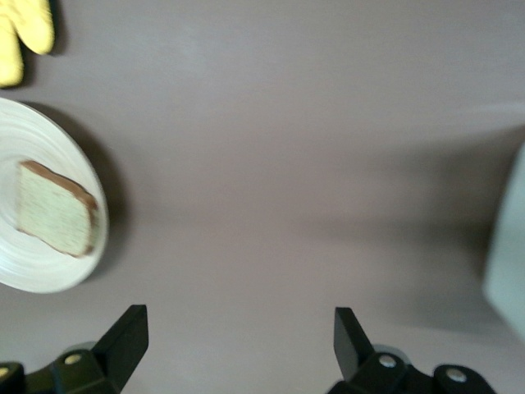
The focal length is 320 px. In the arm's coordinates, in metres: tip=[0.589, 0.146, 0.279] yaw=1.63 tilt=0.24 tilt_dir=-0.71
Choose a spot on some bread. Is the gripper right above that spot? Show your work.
Bread: pixel (57, 213)
Spot straight below the gripper: (288, 184)
Offset right in the picture ~ -0.328 m
Offset up in the picture ~ -0.041 m
Picture right, in the arm's axes = (cos(yaw), sin(yaw)) = (cos(1.63), sin(1.63)) = (-0.059, 0.998)
Picture up, in the arm's axes = (-sin(yaw), cos(yaw)) = (-0.998, -0.059)
Move = offset right * picture right + offset up * picture up = -0.328 * (-0.059, 0.998) + (-0.041) * (-0.998, -0.059) = (0.060, -0.325) m
Target = tip + move = (0.589, 0.146) + (0.060, -0.325) = (0.649, -0.179) m
Length of the move = sqrt(0.060**2 + (-0.325)**2) = 0.330 m
Lined up (within 0.02 m)? 0.330 >= 0.02, so no
